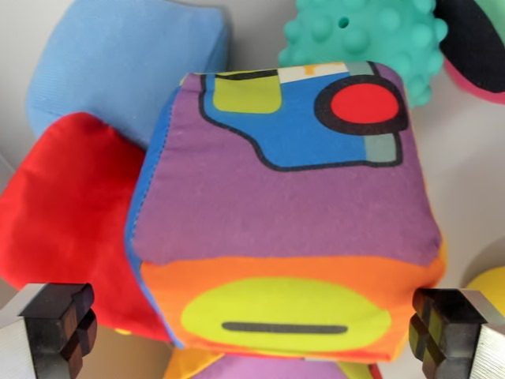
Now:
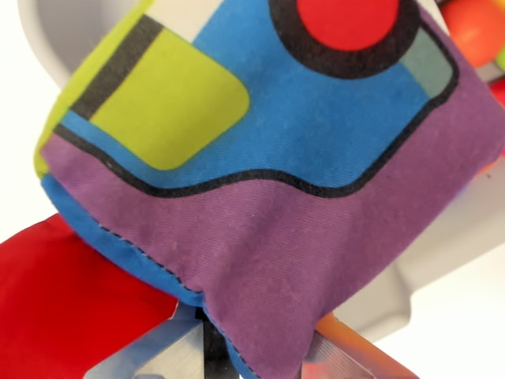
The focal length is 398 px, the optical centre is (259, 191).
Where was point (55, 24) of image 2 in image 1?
out of view
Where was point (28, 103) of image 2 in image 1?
out of view
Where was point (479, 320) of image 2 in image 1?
out of view
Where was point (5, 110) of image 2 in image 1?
out of view
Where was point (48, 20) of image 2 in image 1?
out of view
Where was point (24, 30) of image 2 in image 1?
out of view
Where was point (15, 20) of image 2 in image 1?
out of view
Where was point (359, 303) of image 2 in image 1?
out of view
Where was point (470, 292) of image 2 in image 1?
out of view
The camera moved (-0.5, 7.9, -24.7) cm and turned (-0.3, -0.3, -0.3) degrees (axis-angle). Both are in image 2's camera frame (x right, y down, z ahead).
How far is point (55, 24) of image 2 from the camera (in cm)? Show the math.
Same point in image 1: out of view, so can't triangulate
Depth ≈ 36.9 cm
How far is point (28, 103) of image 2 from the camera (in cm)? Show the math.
Same point in image 1: out of view, so can't triangulate
Depth ≈ 46.8 cm
